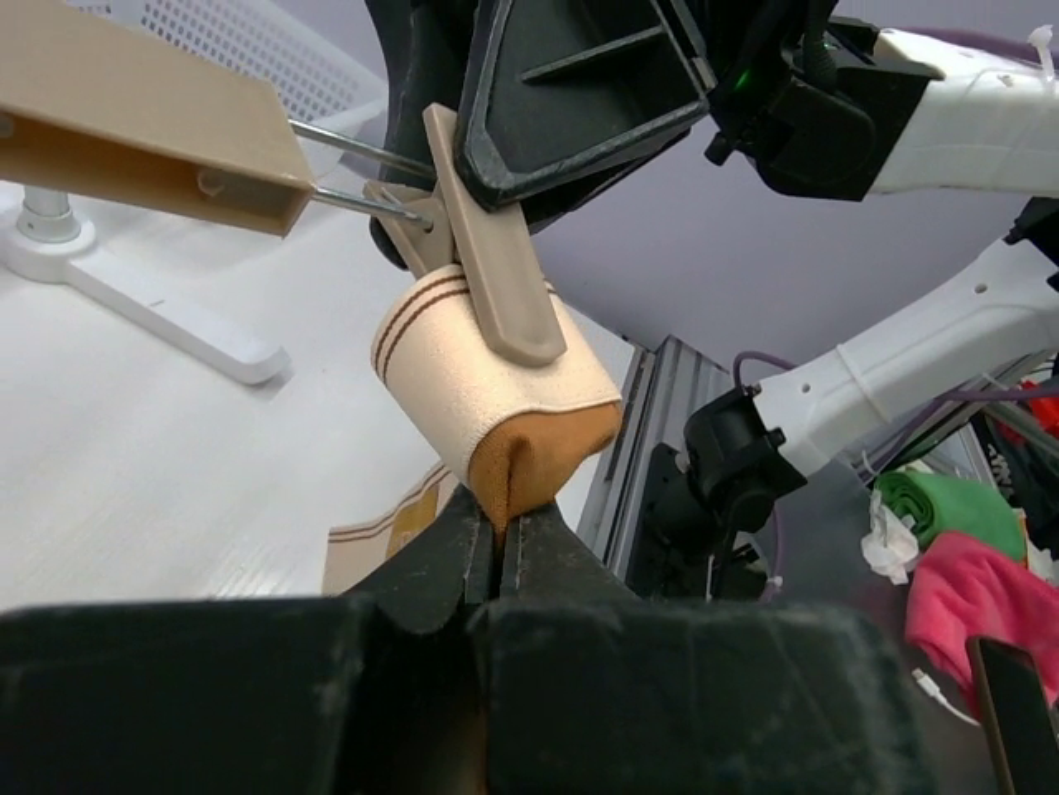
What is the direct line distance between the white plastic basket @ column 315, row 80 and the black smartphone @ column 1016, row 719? 89.8cm
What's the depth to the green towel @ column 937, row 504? 70.5cm
